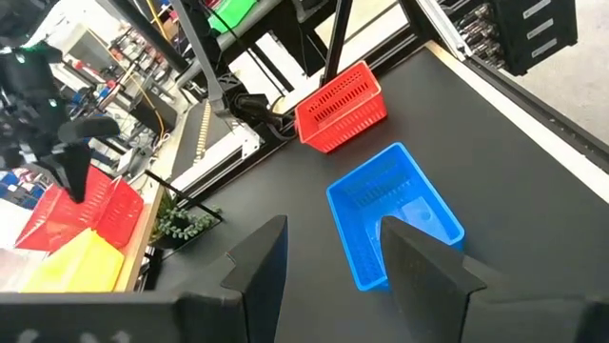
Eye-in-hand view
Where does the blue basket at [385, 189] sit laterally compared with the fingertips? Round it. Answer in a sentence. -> Lining my fingers up with the blue basket at [385, 189] takes a sideways move of 0.09m to the right.
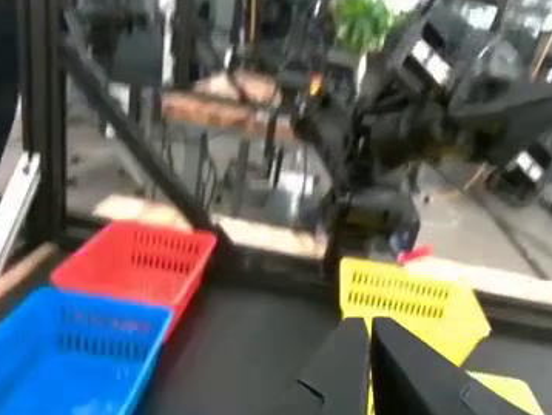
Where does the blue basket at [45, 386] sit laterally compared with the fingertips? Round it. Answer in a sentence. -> Lining my fingers up with the blue basket at [45, 386] takes a sideways move of 0.23m to the left.
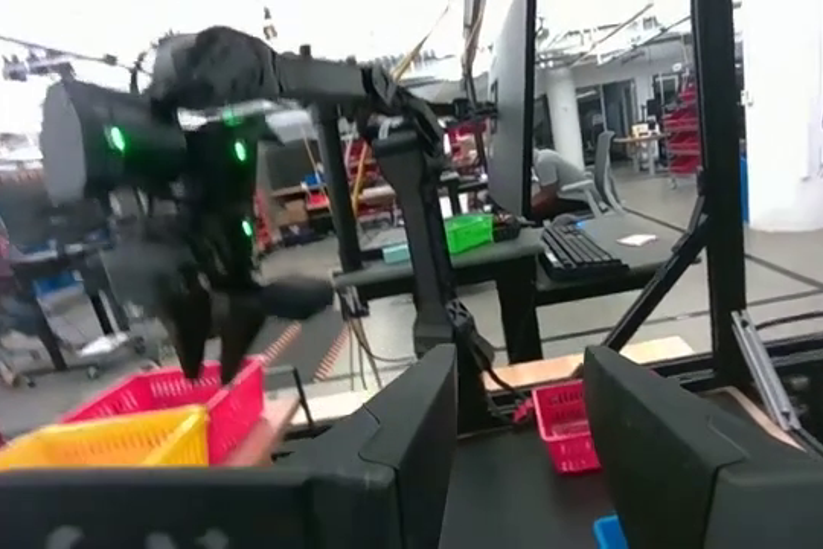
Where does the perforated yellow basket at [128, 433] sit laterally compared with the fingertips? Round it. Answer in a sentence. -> Lining my fingers up with the perforated yellow basket at [128, 433] takes a sideways move of 0.30m to the left.
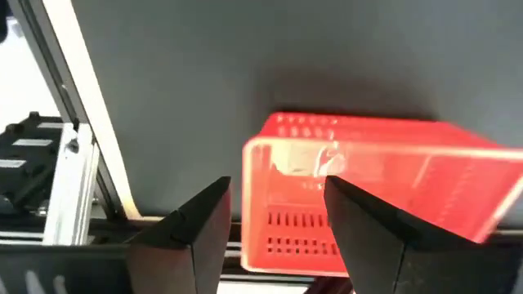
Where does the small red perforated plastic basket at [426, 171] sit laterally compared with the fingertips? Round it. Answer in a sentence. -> Lining my fingers up with the small red perforated plastic basket at [426, 171] takes a sideways move of 0.11m to the right.
